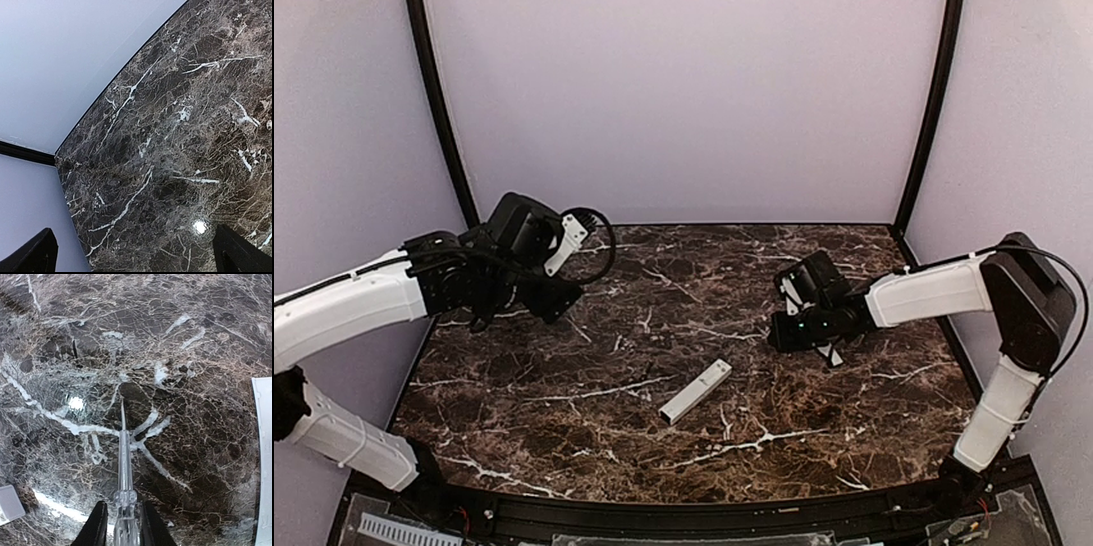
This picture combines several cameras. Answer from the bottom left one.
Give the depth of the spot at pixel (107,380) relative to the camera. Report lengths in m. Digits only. 0.132
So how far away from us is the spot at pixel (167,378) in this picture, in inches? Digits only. 4.9
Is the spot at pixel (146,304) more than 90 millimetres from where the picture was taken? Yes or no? Yes.
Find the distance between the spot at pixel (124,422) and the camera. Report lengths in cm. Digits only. 12.6
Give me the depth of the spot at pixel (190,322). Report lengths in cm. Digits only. 12.7
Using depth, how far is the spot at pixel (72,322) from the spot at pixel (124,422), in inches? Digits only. 3.7
